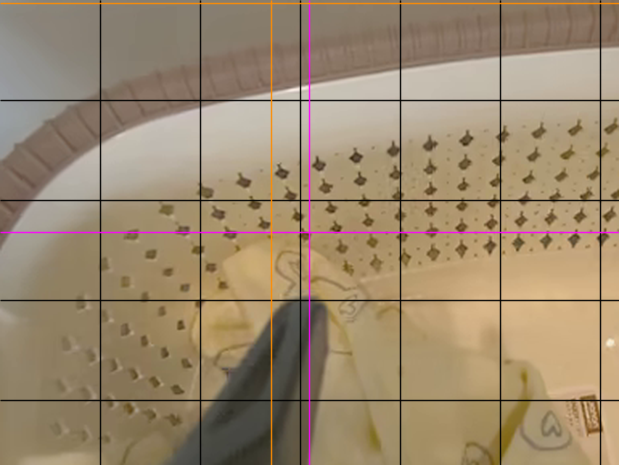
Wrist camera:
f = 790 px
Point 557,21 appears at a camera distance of 23 centimeters.
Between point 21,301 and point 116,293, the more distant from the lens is point 116,293.
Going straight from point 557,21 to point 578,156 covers 7 centimeters.
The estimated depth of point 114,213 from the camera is 26 centimeters.
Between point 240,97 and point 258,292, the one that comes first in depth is point 240,97.
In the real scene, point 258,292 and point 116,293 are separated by 5 centimeters, point to point.
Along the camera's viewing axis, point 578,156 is 28 centimeters out.
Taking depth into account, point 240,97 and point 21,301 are 8 centimeters apart.
